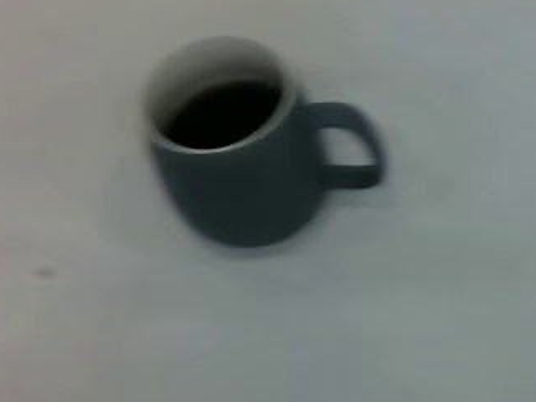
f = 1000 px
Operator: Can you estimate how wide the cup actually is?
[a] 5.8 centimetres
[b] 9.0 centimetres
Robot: b
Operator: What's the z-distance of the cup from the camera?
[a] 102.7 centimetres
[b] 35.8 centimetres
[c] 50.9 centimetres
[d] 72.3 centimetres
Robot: c
